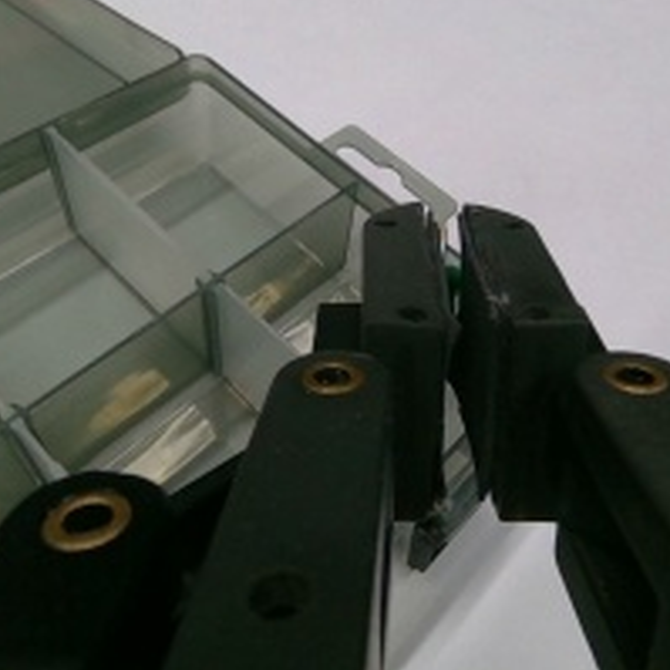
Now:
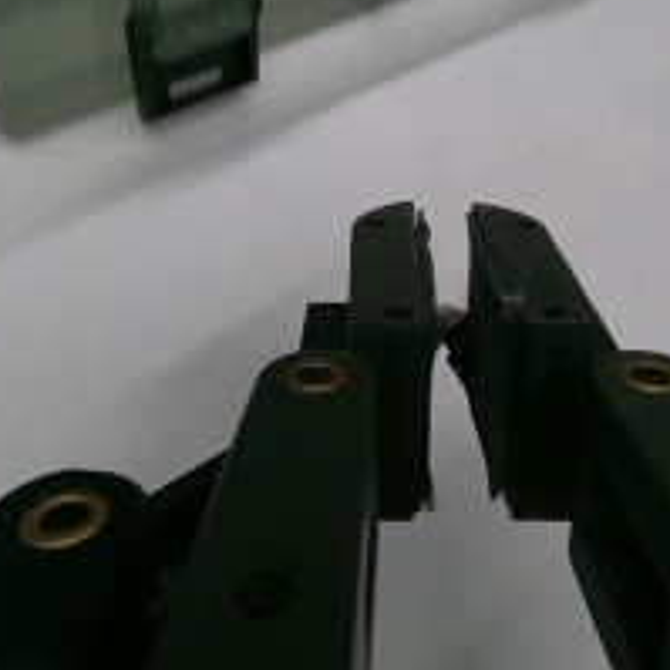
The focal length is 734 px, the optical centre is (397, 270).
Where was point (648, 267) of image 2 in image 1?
out of view
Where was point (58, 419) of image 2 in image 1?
out of view
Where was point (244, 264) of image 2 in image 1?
out of view
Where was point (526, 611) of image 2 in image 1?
out of view
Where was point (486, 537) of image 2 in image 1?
out of view
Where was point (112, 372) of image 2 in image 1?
out of view
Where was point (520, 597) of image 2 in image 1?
out of view
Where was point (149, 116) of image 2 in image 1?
out of view
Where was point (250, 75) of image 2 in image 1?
out of view
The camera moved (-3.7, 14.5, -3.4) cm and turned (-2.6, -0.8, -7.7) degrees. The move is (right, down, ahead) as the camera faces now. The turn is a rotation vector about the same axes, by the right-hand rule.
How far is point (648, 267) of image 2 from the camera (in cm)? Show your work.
Same point in image 1: out of view, so can't triangulate
Depth ≈ 16.4 cm
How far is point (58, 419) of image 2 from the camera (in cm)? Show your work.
Same point in image 1: out of view, so can't triangulate
Depth ≈ 11.8 cm
